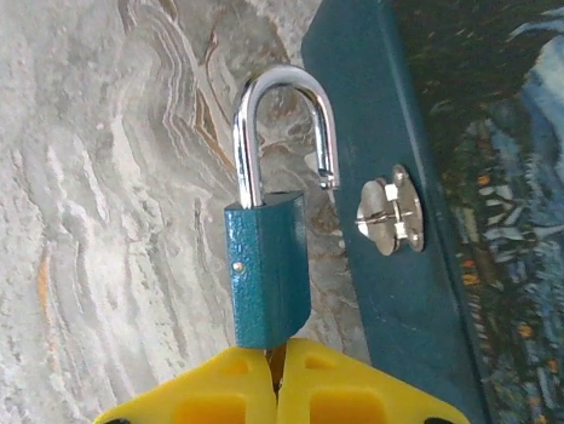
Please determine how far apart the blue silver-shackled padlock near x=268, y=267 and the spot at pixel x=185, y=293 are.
94 mm
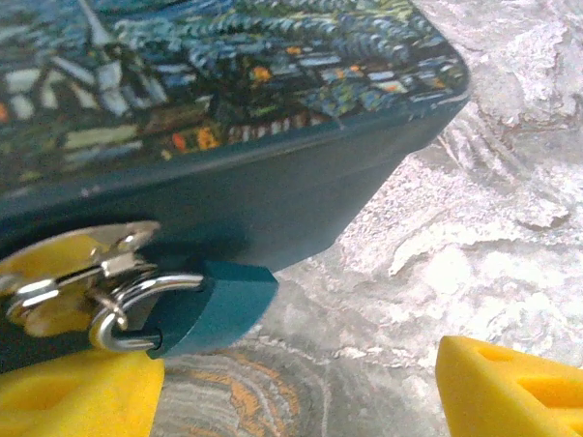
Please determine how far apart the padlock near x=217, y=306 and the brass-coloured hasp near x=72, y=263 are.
34 mm
